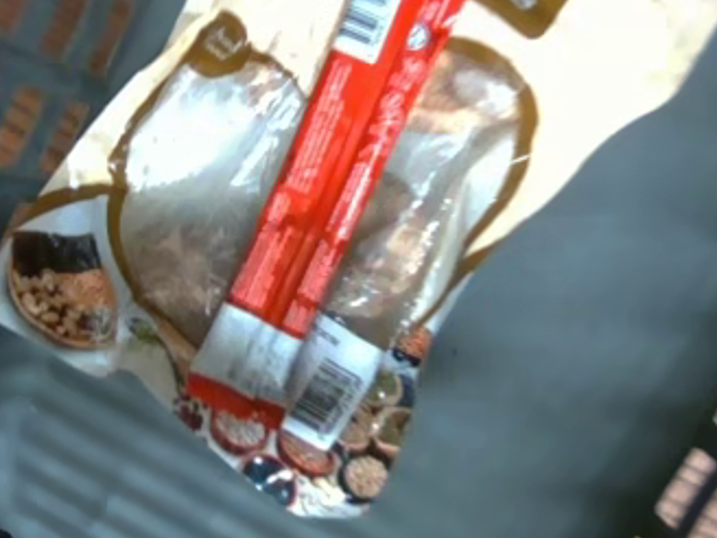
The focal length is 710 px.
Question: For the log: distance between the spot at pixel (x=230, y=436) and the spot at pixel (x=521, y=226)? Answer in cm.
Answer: 12.1 cm

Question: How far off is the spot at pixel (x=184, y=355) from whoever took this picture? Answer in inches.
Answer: 9.0 in

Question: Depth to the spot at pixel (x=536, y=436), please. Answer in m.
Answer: 0.252 m

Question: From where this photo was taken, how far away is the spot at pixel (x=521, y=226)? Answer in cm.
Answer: 24.5 cm

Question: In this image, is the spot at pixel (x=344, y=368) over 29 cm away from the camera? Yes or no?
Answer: no

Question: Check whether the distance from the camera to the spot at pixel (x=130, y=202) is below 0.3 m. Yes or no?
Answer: yes

